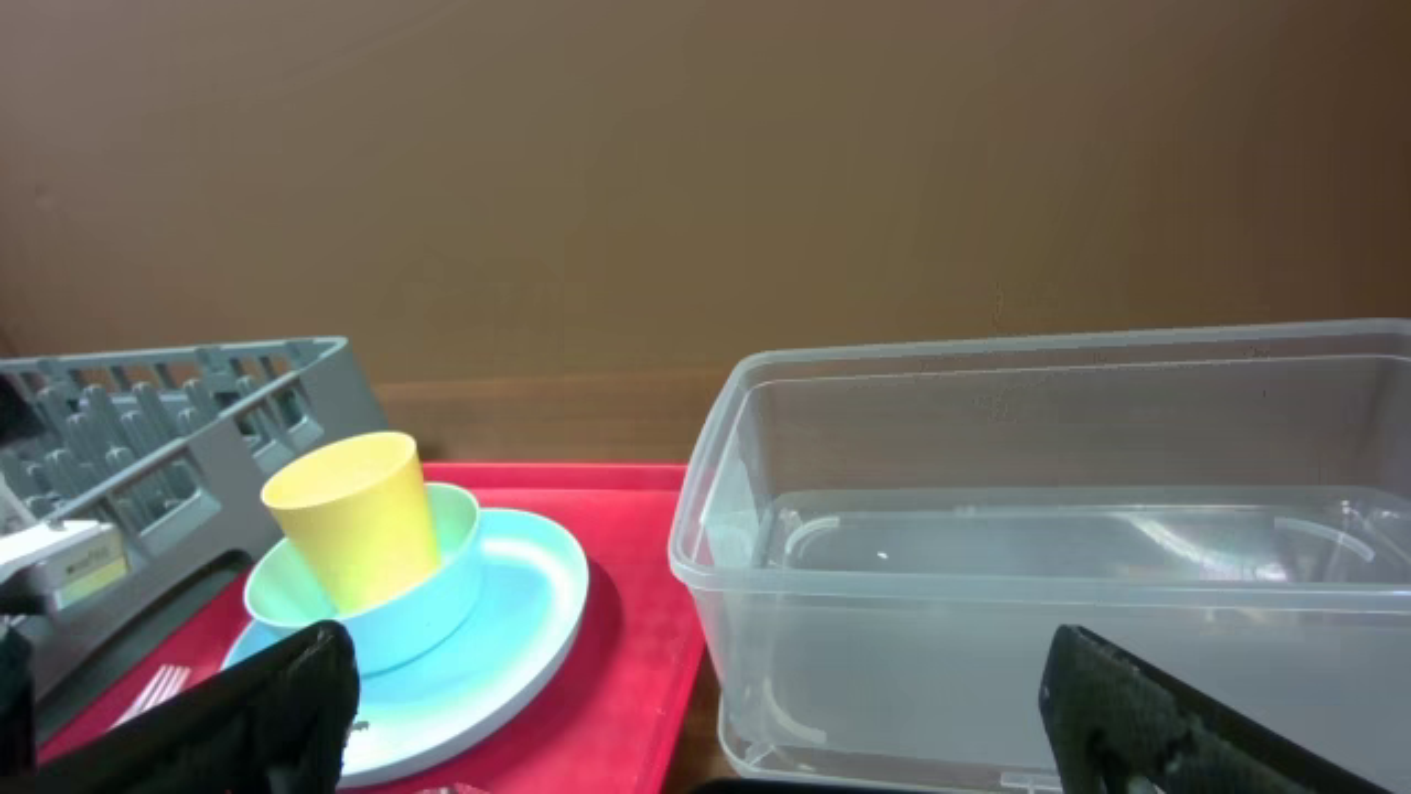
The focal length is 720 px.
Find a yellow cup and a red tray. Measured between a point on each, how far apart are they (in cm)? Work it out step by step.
Yellow cup: pixel (345, 497), depth ≈ 33.2 cm
Red tray: pixel (589, 737), depth ≈ 30.2 cm
Difference across the image ≈ 15.4 cm
Depth difference = 33.2 - 30.2 = 3.0 cm
Total distance = √(difference across the image² + depth difference²) = √(15.4² + 3.0²) = 15.7 cm
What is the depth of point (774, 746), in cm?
27.8
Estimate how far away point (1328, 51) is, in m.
0.45
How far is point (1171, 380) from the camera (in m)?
0.34
